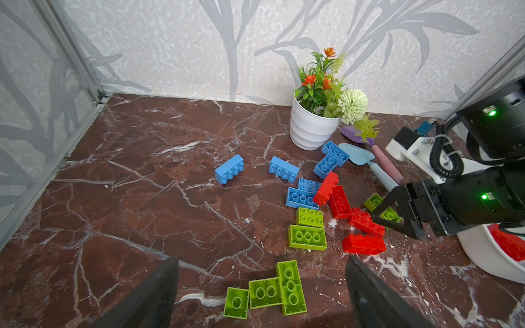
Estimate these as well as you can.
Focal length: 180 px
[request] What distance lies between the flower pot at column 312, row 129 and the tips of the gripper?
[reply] approximately 36.4 centimetres
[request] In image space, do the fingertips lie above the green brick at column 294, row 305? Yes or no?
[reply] yes
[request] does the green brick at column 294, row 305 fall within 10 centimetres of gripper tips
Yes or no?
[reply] no
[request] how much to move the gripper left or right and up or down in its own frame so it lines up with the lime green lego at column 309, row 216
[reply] 9.5 centimetres right; 15.8 centimetres down
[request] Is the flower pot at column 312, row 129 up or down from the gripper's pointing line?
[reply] down
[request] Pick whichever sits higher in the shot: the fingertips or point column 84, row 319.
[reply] the fingertips
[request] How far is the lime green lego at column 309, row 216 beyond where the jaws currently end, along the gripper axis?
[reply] approximately 21.1 centimetres
